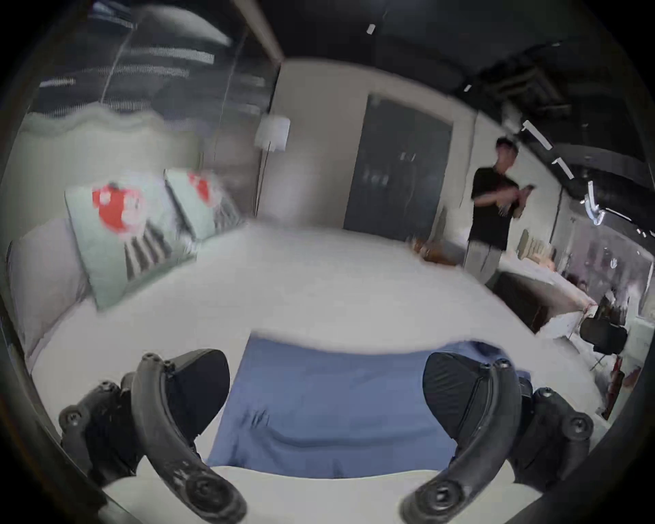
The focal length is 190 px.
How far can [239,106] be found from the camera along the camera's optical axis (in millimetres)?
1499

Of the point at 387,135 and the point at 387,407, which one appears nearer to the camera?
the point at 387,407

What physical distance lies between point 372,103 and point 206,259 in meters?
2.977

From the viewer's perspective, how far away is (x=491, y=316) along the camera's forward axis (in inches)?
23.12

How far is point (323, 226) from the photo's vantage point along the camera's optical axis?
2.886 metres

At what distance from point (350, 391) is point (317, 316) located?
217 millimetres

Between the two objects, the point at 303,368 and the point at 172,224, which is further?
the point at 172,224

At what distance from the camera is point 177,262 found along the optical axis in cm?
52.4

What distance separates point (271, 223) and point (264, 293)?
2.695 feet

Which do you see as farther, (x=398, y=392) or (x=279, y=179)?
(x=279, y=179)

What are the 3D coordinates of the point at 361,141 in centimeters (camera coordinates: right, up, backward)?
(48.2, 173.1, -241.7)

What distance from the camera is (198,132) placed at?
3.283ft

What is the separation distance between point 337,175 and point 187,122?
6.789 ft

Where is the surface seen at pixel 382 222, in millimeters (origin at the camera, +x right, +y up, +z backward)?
(843, 599, -2893)

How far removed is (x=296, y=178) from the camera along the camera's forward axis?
2.619 metres

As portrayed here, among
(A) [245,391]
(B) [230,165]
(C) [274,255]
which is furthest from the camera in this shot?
(B) [230,165]

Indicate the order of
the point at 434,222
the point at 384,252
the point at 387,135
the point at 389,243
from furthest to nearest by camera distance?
the point at 434,222, the point at 387,135, the point at 389,243, the point at 384,252

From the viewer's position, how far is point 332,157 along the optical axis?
2508 mm

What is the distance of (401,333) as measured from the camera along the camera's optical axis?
18.05 inches

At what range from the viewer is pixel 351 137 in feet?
7.853

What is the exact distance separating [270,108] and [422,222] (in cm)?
297.0

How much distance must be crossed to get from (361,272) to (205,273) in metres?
0.581

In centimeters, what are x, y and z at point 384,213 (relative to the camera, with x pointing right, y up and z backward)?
(87.0, 73.4, -283.7)
